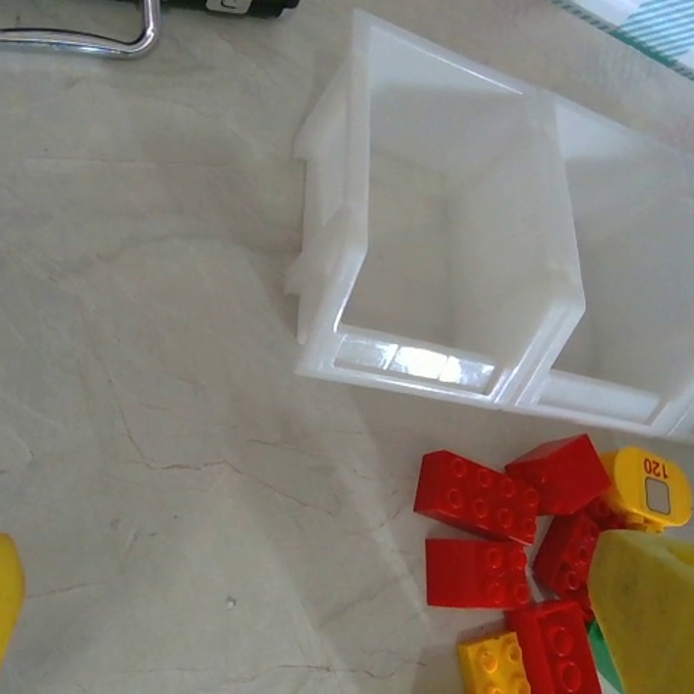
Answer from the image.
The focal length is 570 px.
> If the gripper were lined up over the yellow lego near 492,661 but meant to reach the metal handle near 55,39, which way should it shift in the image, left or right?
left
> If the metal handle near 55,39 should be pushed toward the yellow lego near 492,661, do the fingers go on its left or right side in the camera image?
left
